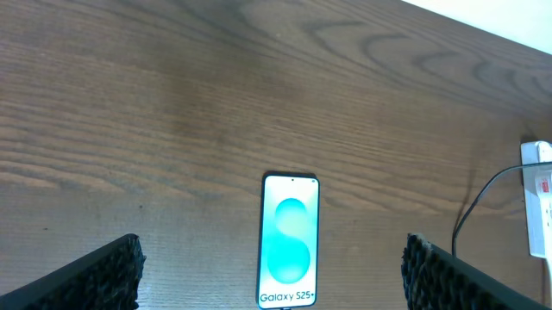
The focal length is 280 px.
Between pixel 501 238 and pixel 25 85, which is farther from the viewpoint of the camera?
pixel 501 238

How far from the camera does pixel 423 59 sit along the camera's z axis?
46.6cm

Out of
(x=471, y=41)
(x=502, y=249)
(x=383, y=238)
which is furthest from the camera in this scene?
(x=471, y=41)

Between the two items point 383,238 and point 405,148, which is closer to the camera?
point 383,238

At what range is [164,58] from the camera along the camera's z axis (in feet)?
1.073

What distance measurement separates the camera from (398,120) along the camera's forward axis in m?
0.430

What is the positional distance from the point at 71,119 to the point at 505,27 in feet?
2.366

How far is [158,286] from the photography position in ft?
0.967

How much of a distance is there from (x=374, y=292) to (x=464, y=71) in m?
0.408

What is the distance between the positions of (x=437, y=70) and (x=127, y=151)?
488 millimetres

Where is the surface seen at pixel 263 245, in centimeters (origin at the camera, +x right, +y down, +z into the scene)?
(-1.8, 10.7, 33.0)

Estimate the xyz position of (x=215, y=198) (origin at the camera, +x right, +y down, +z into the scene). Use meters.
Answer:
(-0.074, 0.051, 0.326)

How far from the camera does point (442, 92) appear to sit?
1.542 feet

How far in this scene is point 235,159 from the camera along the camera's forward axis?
1.114ft

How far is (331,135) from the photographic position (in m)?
0.388

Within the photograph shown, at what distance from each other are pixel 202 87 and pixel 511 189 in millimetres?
551

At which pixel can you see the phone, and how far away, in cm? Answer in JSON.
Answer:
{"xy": [291, 241], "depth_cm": 34.1}

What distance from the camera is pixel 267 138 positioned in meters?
0.357
